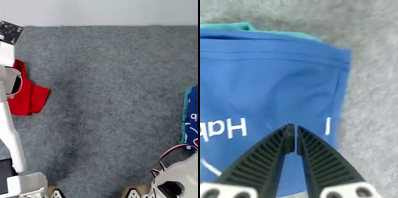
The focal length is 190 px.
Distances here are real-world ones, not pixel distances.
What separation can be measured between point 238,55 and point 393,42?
0.199 metres

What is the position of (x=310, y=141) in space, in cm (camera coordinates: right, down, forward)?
(0.7, 2.6, 11.3)

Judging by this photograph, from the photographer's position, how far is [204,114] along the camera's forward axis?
0.592ft

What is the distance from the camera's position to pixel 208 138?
0.187 meters

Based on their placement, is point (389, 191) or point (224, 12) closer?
point (224, 12)

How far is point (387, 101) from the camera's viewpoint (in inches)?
9.97

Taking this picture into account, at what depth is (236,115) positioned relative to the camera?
189mm

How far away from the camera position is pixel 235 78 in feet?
0.595

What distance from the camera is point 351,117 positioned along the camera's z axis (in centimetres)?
24.6

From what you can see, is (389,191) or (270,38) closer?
(270,38)

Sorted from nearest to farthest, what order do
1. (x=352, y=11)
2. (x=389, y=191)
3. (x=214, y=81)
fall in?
1. (x=214, y=81)
2. (x=352, y=11)
3. (x=389, y=191)

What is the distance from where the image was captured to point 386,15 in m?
0.239

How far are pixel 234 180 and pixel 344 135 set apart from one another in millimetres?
188

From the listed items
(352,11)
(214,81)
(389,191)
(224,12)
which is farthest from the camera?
(389,191)

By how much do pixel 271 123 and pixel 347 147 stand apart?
0.114 metres

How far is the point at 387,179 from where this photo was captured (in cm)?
26.6

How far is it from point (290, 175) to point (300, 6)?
7.84 inches

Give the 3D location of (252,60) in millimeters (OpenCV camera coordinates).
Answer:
(-45, -37, 181)

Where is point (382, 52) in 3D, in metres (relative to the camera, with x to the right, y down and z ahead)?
(0.111, -0.062, 0.244)

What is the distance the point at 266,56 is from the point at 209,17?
0.269ft

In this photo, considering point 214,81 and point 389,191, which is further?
point 389,191

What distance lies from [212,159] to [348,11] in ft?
0.751

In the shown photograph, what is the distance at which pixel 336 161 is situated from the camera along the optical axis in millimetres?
94
